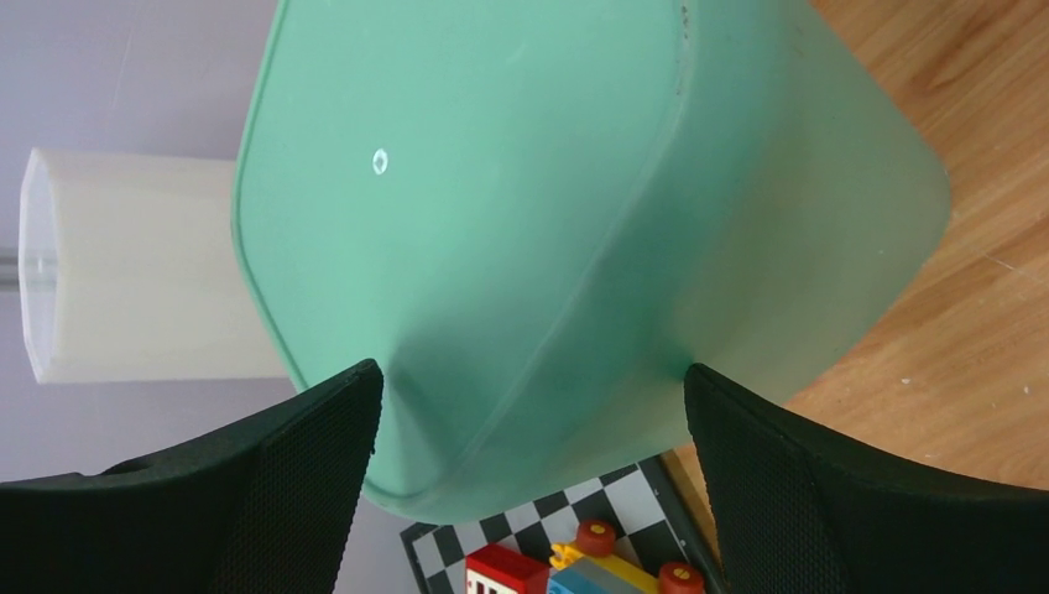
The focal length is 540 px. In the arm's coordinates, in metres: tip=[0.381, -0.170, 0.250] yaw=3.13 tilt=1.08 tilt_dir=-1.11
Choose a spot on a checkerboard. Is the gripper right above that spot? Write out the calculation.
Checkerboard: pixel (627, 498)
Going straight down, the gripper lands at: (531, 368)
Offset right in the image ≈ -0.102 m (measured in the arm's xy plane; from this camera angle, the point appears right of the landing spot)
Offset up in the image ≈ -0.112 m
Image right, in the arm's axes = (cos(yaw), sin(yaw)) = (cos(3.13), sin(3.13)) = (-1.000, 0.012)
Image up, in the arm's axes = (-sin(yaw), cos(yaw)) = (-0.012, -1.000)
Move = offset right × image right + offset up × image up = -0.102 × (-1.000, 0.012) + (-0.112) × (-0.012, -1.000) = (0.103, 0.111) m
Target = tip + move = (0.381, -0.170) + (0.103, 0.111) = (0.484, -0.059) m
Distance to move = √(0.103² + 0.111²) = 0.151 m
Lined up (within 0.02 m)? 0.151 ≥ 0.02, so no
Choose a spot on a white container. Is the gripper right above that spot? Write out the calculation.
White container: pixel (136, 300)
Going straight down, the gripper lands at: (531, 368)
Offset right in the image ≈ -0.320 m
Offset up in the image ≈ 0.022 m
Image right, in the arm's axes = (cos(yaw), sin(yaw)) = (cos(3.13), sin(3.13)) = (-1.000, 0.012)
Image up, in the arm's axes = (-sin(yaw), cos(yaw)) = (-0.012, -1.000)
Move = offset right × image right + offset up × image up = -0.320 × (-1.000, 0.012) + 0.022 × (-0.012, -1.000) = (0.320, -0.026) m
Target = tip + move = (0.381, -0.170) + (0.320, -0.026) = (0.701, -0.196) m
Distance to move = √(0.320² + (-0.026)²) = 0.321 m
Lined up (within 0.02 m)? 0.321 ≥ 0.02, so no
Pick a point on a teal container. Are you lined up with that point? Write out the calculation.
Teal container: pixel (580, 194)
Going straight down, the gripper lands at: (531, 368)
Offset right in the image ≈ 0.033 m
Offset up in the image ≈ 0.040 m
Image right, in the arm's axes = (cos(yaw), sin(yaw)) = (cos(3.13), sin(3.13)) = (-1.000, 0.012)
Image up, in the arm's axes = (-sin(yaw), cos(yaw)) = (-0.012, -1.000)
Move = offset right × image right + offset up × image up = 0.033 × (-1.000, 0.012) + 0.040 × (-0.012, -1.000) = (-0.033, -0.040) m
Target = tip + move = (0.381, -0.170) + (-0.033, -0.040) = (0.348, -0.210) m
Distance to move = √((-0.033)² + (-0.040)²) = 0.052 m
Lined up (within 0.02 m)? 0.052 ≥ 0.02, so no
